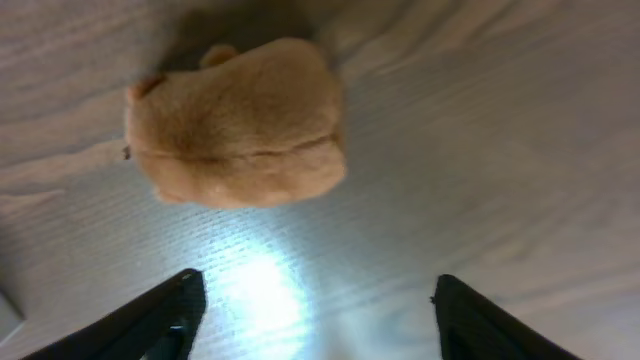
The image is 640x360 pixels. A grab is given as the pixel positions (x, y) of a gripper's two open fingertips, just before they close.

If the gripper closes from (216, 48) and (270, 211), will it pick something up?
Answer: Yes

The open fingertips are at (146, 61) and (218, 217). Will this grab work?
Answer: Yes

